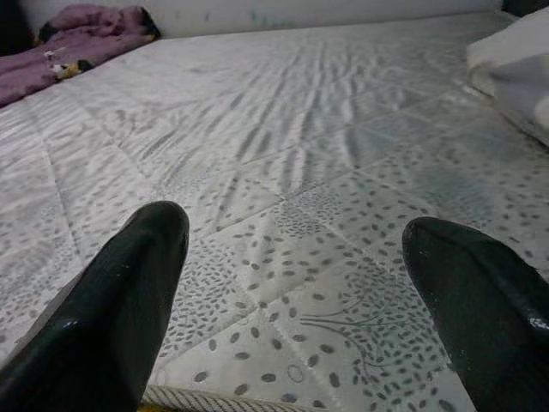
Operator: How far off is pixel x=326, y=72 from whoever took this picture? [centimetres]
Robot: 76.2 cm
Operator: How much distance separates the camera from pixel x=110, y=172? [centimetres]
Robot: 46.1 cm
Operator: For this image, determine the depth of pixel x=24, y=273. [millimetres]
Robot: 313 mm
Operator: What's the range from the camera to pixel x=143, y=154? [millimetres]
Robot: 502 mm
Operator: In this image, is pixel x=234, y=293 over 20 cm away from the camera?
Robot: Yes
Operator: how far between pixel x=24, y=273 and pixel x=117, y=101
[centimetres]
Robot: 52.6 cm
